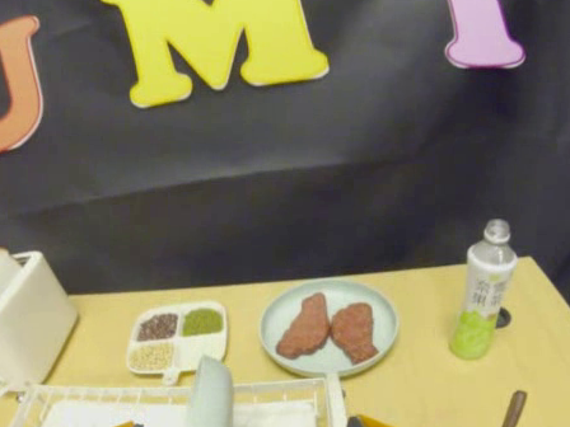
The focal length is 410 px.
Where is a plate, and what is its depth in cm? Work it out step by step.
Location: (341, 291)
Edges: (260, 328), (397, 328)
Size in pixels = 397 - 260 = 137 px
Real size: about 19.7 cm
Distance from the camera = focal length * real size / size in pixels = 410 * 19.7 / 137 = 59.0 cm
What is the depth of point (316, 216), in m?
0.73
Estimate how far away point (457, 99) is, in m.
0.57
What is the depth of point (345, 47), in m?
0.54
